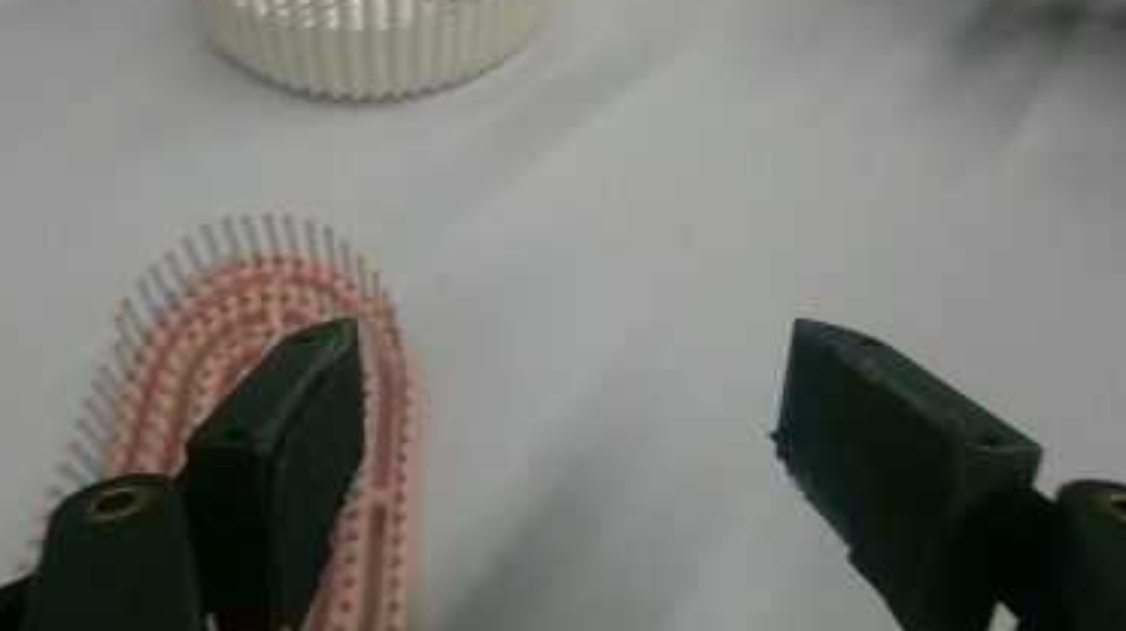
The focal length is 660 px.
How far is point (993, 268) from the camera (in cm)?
22.8
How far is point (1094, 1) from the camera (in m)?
0.343
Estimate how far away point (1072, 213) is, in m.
0.249
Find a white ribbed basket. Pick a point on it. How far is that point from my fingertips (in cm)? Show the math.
Where the fingertips would meet: pixel (572, 365), depth ≈ 11.4 cm
White ribbed basket: pixel (347, 25), depth ≈ 20.8 cm
Ahead = object depth - fingertip depth = 20.8 - 11.4 = 9.4 cm
Right of the fingertips ≈ -6.3 cm
Down from the fingertips ≈ -10.1 cm
Distance = √(ahead² + right² + down²) = √(9.4² + (-6.3)² + (-10.1)²) = 15.2 cm
